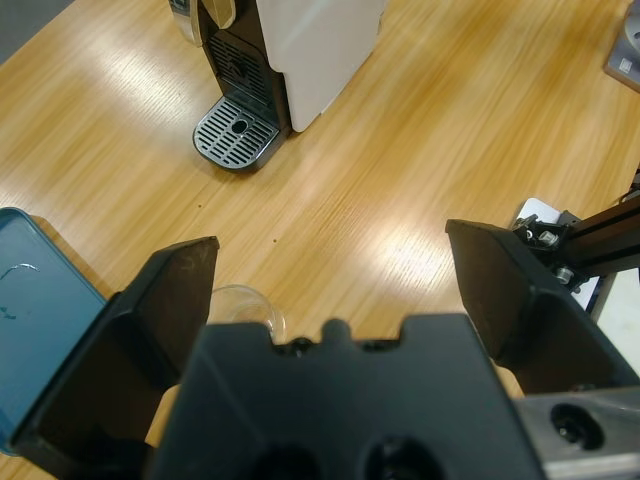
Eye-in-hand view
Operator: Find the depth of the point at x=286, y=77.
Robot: I'd estimate 10.9 inches.
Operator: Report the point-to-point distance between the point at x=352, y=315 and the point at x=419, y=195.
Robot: About 6.4 inches.
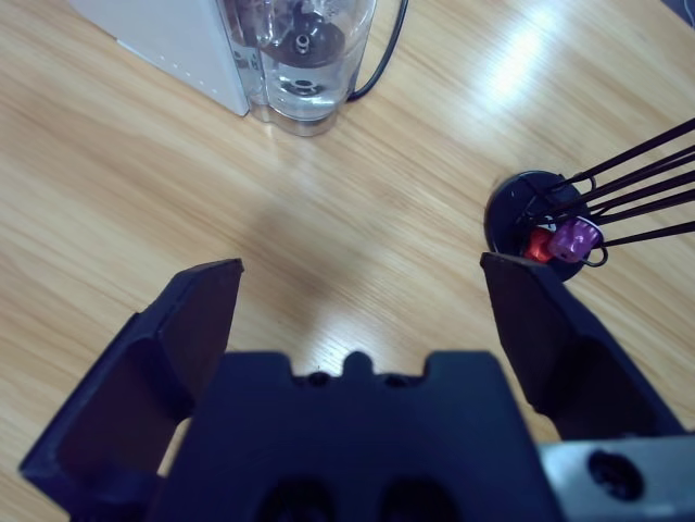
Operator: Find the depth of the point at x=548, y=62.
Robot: I'd estimate 13.1 inches.
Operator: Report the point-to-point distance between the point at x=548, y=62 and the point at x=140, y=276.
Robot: About 17.4 inches.
